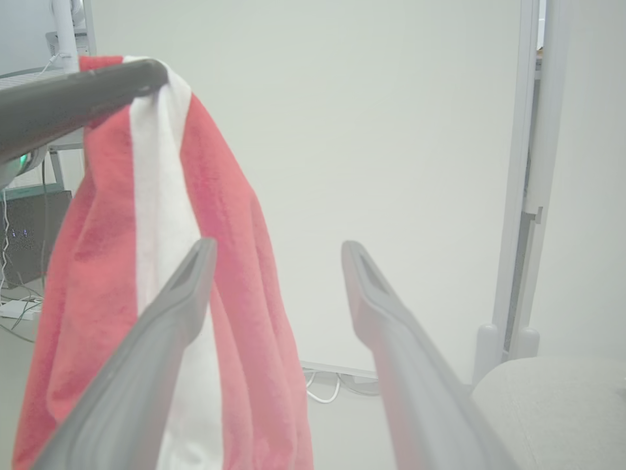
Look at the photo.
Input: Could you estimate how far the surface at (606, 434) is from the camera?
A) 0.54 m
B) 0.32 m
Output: B
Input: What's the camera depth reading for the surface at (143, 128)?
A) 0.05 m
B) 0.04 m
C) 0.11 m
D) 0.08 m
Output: C
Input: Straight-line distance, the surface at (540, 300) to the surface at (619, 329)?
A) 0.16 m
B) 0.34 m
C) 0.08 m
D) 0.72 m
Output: A
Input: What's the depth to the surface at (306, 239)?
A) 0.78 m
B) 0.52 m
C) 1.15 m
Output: A
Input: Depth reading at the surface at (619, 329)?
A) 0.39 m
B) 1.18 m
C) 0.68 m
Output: C
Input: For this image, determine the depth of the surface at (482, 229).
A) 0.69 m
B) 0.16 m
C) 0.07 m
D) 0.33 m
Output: A
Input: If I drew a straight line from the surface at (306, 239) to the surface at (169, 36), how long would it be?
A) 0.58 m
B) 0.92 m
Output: A
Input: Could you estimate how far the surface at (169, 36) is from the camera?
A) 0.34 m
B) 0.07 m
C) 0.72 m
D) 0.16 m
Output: C
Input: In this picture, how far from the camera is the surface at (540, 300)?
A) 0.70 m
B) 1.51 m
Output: A
